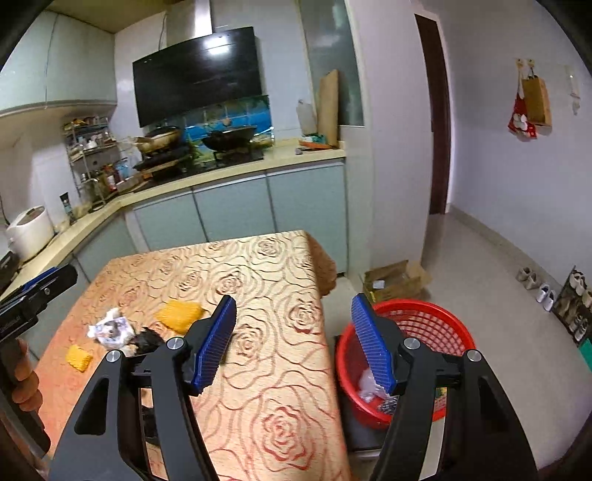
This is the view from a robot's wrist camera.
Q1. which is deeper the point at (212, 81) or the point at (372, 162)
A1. That would be the point at (212, 81).

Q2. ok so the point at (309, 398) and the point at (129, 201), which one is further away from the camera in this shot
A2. The point at (129, 201) is further.

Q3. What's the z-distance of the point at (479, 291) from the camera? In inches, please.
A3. The point at (479, 291) sits about 41.7 in away.

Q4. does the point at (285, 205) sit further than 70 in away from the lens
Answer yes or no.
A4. no

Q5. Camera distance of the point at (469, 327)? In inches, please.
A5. About 34.5 in from the camera.

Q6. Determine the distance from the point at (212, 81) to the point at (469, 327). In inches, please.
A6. ~80.7 in

